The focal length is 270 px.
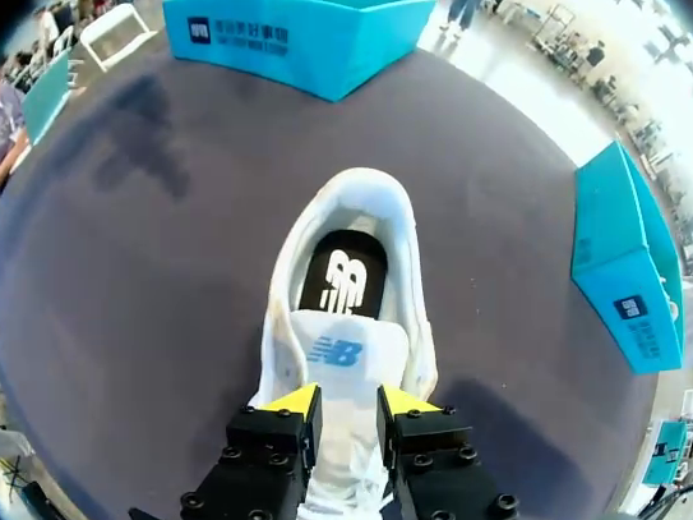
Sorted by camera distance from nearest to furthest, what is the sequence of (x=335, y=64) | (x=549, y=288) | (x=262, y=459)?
(x=262, y=459), (x=335, y=64), (x=549, y=288)

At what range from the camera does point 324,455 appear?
0.378 feet

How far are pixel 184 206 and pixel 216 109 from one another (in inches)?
5.92

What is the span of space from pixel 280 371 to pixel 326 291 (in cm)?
7.4

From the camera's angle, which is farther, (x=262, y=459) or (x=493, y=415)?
(x=493, y=415)

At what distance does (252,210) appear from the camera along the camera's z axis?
242 mm

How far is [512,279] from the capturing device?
269mm

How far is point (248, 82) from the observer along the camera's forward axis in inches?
12.01

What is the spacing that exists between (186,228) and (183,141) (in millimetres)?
125

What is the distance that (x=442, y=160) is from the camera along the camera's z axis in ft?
1.003

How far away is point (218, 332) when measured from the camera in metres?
0.201

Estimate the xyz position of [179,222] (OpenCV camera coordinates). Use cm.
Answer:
(-16.3, -4.0, 22.6)

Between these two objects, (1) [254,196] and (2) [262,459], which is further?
(1) [254,196]

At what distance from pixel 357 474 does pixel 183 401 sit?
0.160 metres

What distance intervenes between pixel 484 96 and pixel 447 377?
0.493 metres

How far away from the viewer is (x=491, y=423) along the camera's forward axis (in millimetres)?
210

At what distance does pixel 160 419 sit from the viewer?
0.164m

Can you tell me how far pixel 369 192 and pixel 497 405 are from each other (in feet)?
0.808

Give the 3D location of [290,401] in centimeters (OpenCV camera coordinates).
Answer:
(-2.1, 5.1, 8.7)

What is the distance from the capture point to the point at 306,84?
29.8cm

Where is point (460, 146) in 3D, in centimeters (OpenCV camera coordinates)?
(15.3, -15.9, 32.3)

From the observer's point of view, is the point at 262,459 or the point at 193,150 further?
the point at 193,150

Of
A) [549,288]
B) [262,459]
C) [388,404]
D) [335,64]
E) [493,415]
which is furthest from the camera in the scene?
[549,288]
